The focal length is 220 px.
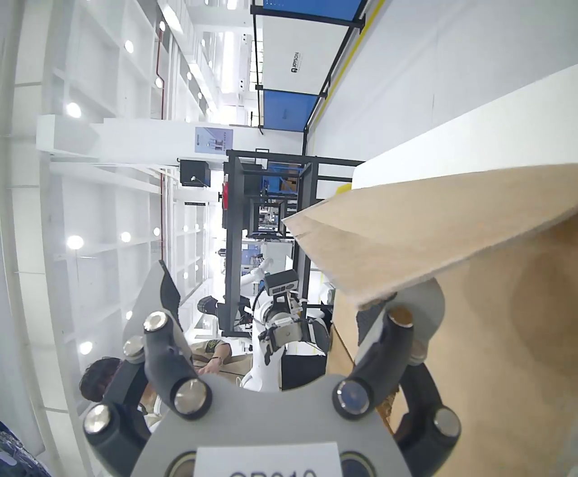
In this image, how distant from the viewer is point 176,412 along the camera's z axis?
2.14 inches

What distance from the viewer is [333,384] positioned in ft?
0.20

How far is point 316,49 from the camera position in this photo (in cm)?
245.0

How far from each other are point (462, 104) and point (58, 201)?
16.256ft

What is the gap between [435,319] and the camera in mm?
75

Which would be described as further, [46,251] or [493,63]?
[46,251]

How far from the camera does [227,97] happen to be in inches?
186.83

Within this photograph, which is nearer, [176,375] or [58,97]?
[176,375]

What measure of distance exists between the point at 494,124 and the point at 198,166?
409.8 cm

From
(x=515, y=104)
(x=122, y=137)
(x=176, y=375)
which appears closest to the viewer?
(x=176, y=375)

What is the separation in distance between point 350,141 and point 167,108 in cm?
385.1

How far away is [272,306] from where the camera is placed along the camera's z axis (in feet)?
1.48

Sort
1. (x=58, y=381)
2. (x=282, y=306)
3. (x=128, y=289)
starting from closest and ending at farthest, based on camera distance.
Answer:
(x=282, y=306)
(x=58, y=381)
(x=128, y=289)

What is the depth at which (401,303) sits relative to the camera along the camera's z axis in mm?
78

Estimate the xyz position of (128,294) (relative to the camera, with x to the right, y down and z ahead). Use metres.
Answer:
(-3.264, 1.216, 4.444)

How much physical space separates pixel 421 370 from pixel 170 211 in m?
5.69

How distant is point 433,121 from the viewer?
122.7cm

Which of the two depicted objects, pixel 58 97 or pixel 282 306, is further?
pixel 58 97

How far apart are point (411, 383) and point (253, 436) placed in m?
0.06

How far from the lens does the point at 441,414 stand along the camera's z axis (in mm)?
62

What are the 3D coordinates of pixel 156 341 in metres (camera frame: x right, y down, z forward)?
(-0.043, 0.035, 0.071)

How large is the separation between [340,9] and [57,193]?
14.857ft

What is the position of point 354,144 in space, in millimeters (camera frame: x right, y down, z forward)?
(709, -949, 2249)
